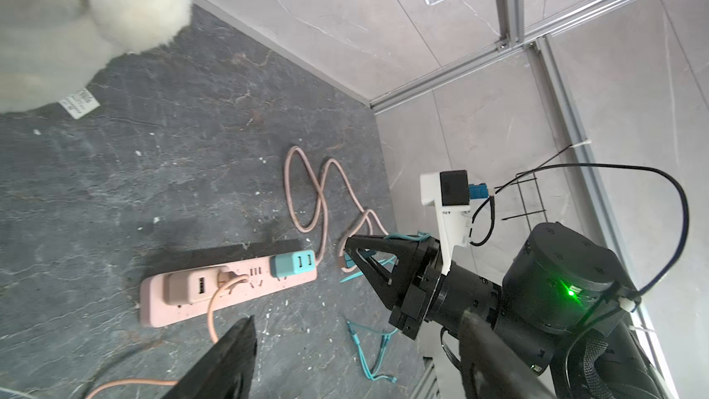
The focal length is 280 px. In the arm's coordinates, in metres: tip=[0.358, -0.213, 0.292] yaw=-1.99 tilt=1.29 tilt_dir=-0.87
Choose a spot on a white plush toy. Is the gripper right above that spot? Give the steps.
White plush toy: pixel (65, 5)
Where the gripper would land: (75, 356)
Offset right in the image: about -0.112 m
Offset up in the image: about 0.137 m
Image right, in the arm's axes = (cos(yaw), sin(yaw)) = (cos(-1.99), sin(-1.99)) = (-0.407, -0.913)
Image up, in the arm's axes = (-sin(yaw), cos(yaw)) = (0.913, -0.407)
Move = offset right * image right + offset up * image up = -0.112 * (-0.407, -0.913) + 0.137 * (0.913, -0.407) = (0.171, 0.046) m
Target = tip + move = (0.358, -0.213) + (0.171, 0.046) = (0.529, -0.167) m
Length of the move = sqrt(0.171^2 + 0.046^2) = 0.177 m
Lined up (within 0.02 m)? 0.177 >= 0.02, so no
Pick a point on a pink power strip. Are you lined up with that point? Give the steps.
Pink power strip: pixel (161, 313)
Where the gripper would land: (75, 356)
Offset right in the image: about 0.039 m
Offset up in the image: about 0.032 m
Image right, in the arm's axes = (cos(yaw), sin(yaw)) = (cos(-1.99), sin(-1.99)) = (-0.407, -0.913)
Image up, in the arm's axes = (-sin(yaw), cos(yaw)) = (0.913, -0.407)
Move = offset right * image right + offset up * image up = 0.039 * (-0.407, -0.913) + 0.032 * (0.913, -0.407) = (0.013, -0.049) m
Target = tip + move = (0.358, -0.213) + (0.013, -0.049) = (0.371, -0.262) m
Length of the move = sqrt(0.013^2 + (-0.049)^2) = 0.051 m
Lined up (within 0.02 m)? 0.051 >= 0.02, so no
